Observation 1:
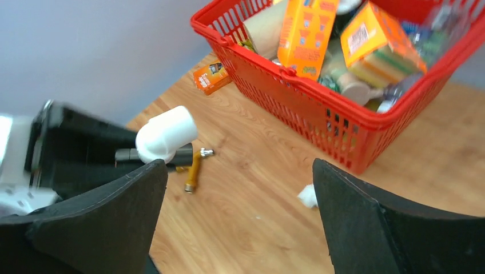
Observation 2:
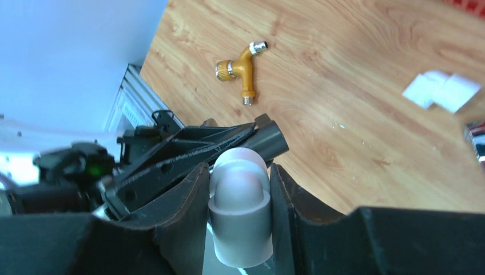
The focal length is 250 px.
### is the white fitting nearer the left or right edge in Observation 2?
right

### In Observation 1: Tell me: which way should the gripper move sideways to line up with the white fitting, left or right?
left

